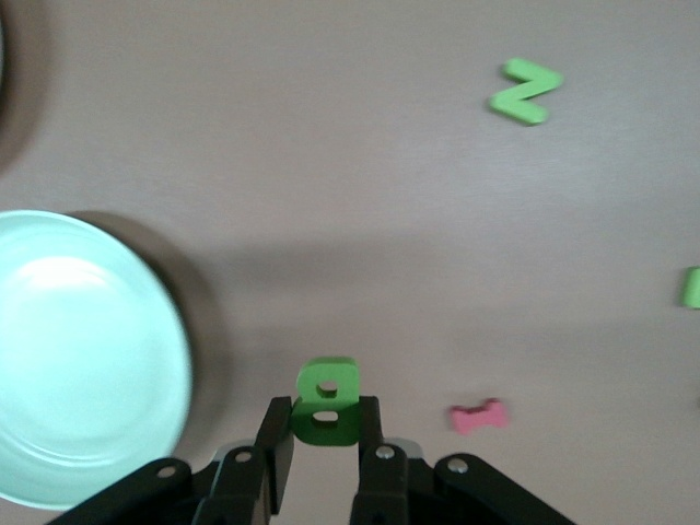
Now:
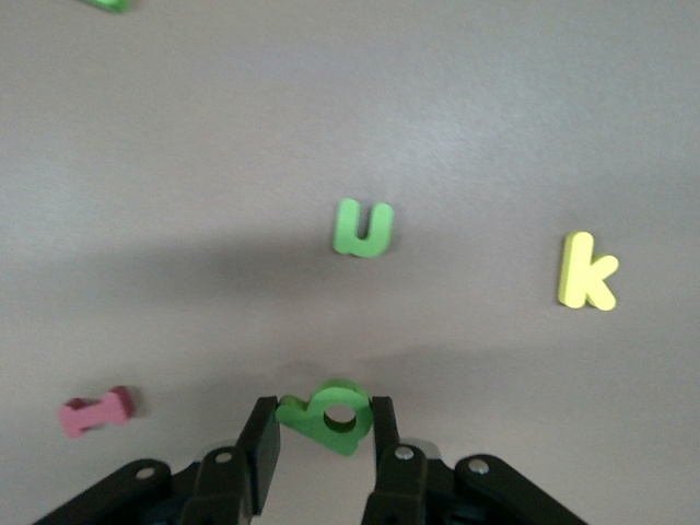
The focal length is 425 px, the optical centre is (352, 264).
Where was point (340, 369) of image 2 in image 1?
[651, 394]
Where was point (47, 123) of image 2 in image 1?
[455, 205]
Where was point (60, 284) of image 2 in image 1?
[446, 320]
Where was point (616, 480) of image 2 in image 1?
out of view
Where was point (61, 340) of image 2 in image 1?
[440, 361]
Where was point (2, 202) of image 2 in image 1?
[412, 260]
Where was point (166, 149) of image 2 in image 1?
[541, 228]
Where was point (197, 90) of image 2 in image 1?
[569, 188]
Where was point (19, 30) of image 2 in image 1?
[445, 142]
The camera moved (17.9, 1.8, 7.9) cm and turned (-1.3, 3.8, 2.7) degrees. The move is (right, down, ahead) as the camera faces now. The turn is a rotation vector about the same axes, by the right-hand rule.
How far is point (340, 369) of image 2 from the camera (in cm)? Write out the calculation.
Match in image 1: (651, 394)
Lens distortion: small
Without the rotation = (651, 394) rotated by (1.3, -3.8, -2.7) degrees = (614, 365)
Shift in x = 614 - 340 = 274 px
Pixels from centre = 614 - 352 = 262 px
Depth = (focal length * move right - pixels from centre * move ahead) / shift = (425 * 17.9 - 262 * 7.9) / 274 = (7607.5 - 2069.8) / 274 = 5537.7 / 274 = 20.2 cm
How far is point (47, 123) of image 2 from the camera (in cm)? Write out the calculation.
Match in image 1: (455, 205)
Lens distortion: small
Without the rotation = (455, 205) rotated by (1.3, -3.8, -2.7) degrees = (423, 192)
Shift in x = 423 - 47 = 376 px
Pixels from centre = 423 - 352 = 71 px
Depth = (focal length * move right - pixels from centre * move ahead) / shift = (425 * 17.9 - 71 * 7.9) / 376 = (7607.5 - 560.9) / 376 = 7046.6 / 376 = 18.7 cm
